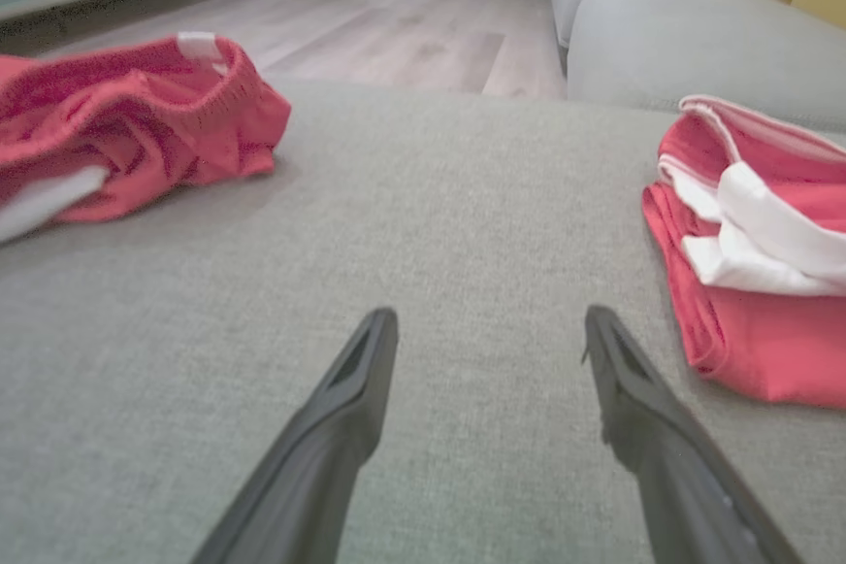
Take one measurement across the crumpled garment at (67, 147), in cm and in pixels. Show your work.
Physical size ≈ 7.5 cm
Endpoints: (44, 61), (88, 222)
Apparent size = sqrt((88 - 44)^2 + (222 - 61)^2) = 167 px
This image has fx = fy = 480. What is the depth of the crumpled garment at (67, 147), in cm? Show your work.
Distance from the camera = focal length * physical size / apparent size = 480 * 7.5 / 167 = 21.6 cm
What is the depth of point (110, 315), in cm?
17.7
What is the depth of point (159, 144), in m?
0.23
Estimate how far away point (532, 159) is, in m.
0.29
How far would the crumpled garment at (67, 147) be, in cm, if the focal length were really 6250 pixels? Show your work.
Distance from the camera = focal length * physical size / apparent size = 6250 * 7.5 / 167 = 280.7 cm
